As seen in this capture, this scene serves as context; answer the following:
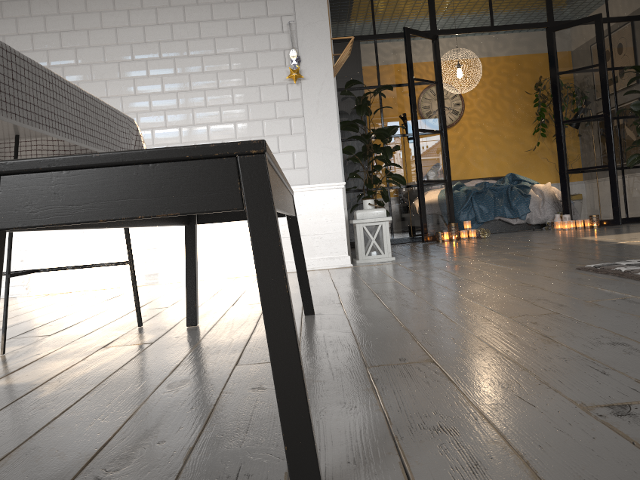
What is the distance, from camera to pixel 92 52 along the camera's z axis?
4.60 metres

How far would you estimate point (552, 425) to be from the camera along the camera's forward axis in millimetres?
1025

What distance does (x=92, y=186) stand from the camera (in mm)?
880

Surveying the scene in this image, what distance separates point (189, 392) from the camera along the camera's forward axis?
146 centimetres

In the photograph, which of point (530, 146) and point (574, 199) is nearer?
point (574, 199)

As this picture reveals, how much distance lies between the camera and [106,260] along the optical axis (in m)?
4.67

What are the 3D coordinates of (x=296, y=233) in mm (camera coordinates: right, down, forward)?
(-85, -24, 2396)

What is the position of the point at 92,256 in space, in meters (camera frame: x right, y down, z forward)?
(-1.57, 0.11, 4.67)

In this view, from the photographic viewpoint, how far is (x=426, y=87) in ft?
23.7

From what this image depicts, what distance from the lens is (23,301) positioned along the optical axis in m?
4.23

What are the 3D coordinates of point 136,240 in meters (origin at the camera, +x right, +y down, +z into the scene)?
(-1.27, 0.00, 4.67)

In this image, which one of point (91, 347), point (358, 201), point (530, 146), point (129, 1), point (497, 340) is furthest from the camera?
point (530, 146)

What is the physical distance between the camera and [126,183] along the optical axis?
2.89 feet

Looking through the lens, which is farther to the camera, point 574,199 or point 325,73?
point 574,199

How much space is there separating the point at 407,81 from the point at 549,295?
4967 mm

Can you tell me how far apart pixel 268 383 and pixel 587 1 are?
7.43m

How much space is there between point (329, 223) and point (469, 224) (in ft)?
9.40

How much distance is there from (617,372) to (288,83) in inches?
146

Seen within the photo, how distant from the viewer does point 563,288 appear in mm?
2556

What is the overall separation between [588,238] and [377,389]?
4635mm

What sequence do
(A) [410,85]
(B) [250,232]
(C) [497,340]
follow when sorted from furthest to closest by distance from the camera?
(A) [410,85], (C) [497,340], (B) [250,232]

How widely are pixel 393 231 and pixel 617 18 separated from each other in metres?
3.57
